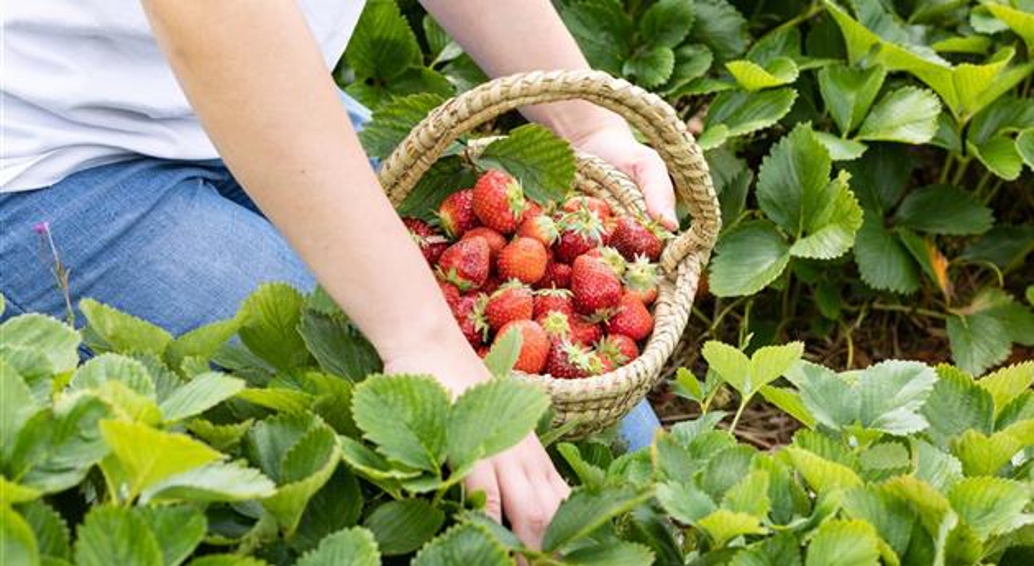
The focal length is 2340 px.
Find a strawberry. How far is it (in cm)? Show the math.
Pixel: (499, 200)
Edges: (489, 169), (507, 233)
Size in the image = √((507 − 489)² + (233 − 169)²) = 66 px
Physical size ≈ 5.1 cm
Distance = focal length × physical size / size in the image = 2340 × 5.1 / 66 = 180.8 cm
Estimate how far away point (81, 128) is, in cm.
176.4
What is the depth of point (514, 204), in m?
1.782
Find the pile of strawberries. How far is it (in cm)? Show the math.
Pixel: (545, 276)
Edges: (404, 220), (650, 322)
Size in the image = √((650 − 404)² + (322 − 220)²) = 266 px
Physical size ≈ 20.2 cm
Distance = focal length × physical size / size in the image = 2340 × 20.2 / 266 = 177.7 cm
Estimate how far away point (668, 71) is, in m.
2.358
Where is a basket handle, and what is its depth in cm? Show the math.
Pixel: (555, 91)
Edges: (430, 114), (706, 166)
Size in the image = √((706 − 430)² + (166 − 114)²) = 281 px
Physical size ≈ 20.1 cm
Distance = focal length × physical size / size in the image = 2340 × 20.1 / 281 = 167.4 cm
